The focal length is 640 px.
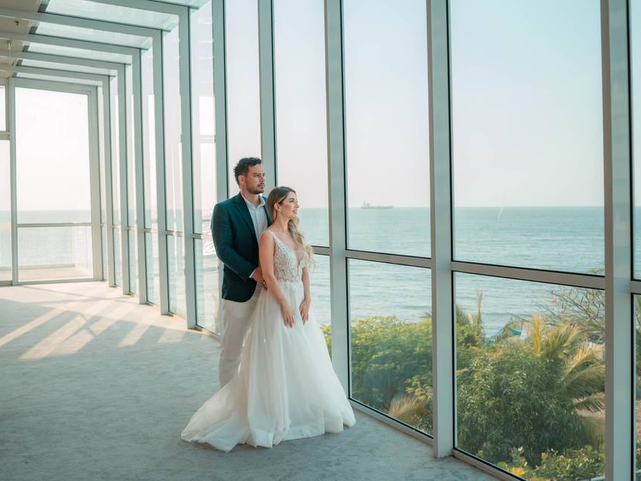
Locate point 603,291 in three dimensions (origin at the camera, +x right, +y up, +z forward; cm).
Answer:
(133, -24, 299)

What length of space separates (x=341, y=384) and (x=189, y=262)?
3657 mm

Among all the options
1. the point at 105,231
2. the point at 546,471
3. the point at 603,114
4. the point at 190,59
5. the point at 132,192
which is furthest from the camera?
the point at 105,231

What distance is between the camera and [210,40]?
7.04m

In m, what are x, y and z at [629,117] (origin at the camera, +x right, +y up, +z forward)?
(1.21, 0.48, 2.50)

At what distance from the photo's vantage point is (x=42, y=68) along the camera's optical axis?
437 inches

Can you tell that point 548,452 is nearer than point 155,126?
Yes

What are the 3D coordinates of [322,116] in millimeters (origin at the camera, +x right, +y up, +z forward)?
(20, 1075, 5594)

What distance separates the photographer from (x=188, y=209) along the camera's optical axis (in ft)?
25.3

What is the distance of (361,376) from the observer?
4616mm

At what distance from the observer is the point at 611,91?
2.44 metres

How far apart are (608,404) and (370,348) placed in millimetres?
2236

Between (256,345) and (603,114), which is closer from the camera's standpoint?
(603,114)

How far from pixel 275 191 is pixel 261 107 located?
5.98 feet

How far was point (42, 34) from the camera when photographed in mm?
8880

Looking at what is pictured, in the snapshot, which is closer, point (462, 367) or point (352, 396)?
point (462, 367)

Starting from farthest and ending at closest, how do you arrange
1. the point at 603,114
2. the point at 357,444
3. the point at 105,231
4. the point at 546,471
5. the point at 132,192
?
the point at 105,231 → the point at 132,192 → the point at 357,444 → the point at 546,471 → the point at 603,114

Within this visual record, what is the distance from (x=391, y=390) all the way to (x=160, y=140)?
5528 mm

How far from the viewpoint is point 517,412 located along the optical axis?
351 centimetres

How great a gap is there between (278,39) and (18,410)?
3618 mm

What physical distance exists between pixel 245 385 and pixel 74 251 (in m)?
9.98

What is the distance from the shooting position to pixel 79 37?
8.93 m

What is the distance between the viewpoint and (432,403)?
381 cm
